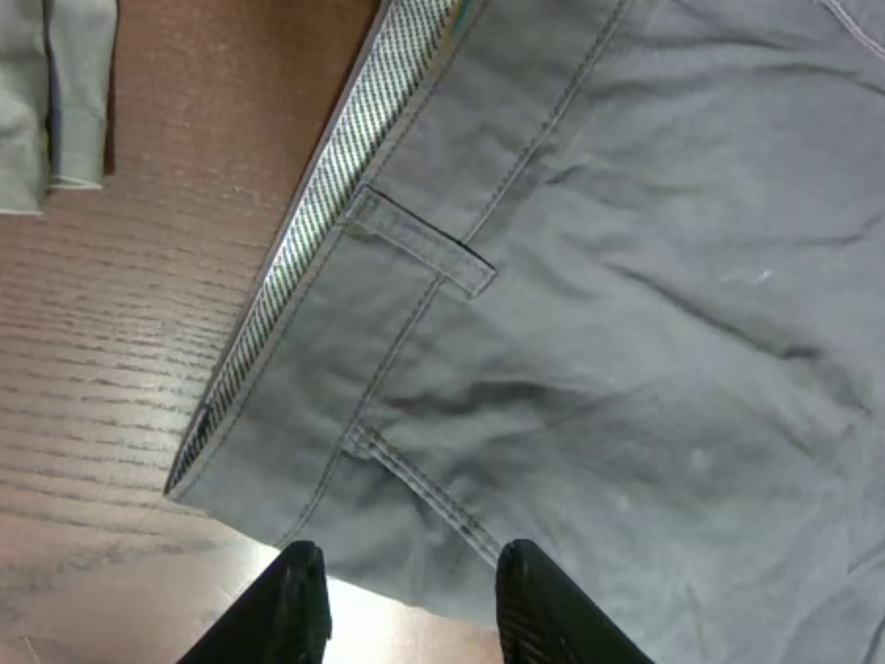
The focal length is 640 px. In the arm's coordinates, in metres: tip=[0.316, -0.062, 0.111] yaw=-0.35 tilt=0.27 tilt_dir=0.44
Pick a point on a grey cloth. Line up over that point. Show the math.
Grey cloth: at (714, 405)
Spot straight below the gripper: (345, 363)
Error right in the image: about 0.136 m
Error up in the image: about -0.023 m
Image right, in the arm's axes = (cos(yaw), sin(yaw)) = (cos(-0.35), sin(-0.35)) = (0.939, -0.343)
Image up, in the arm's axes = (-sin(yaw), cos(yaw)) = (0.343, 0.939)
Move = error right * image right + error up * image up = 0.136 * (0.939, -0.343) + (-0.023) * (0.343, 0.939) = (0.120, -0.068) m
Target = tip + move = (0.316, -0.062) + (0.120, -0.068) = (0.436, -0.130) m
Distance to move = sqrt(0.120^2 + (-0.068)^2) = 0.138 m
Lined up before moving (within 0.02 m)? 0.138 >= 0.02, so no
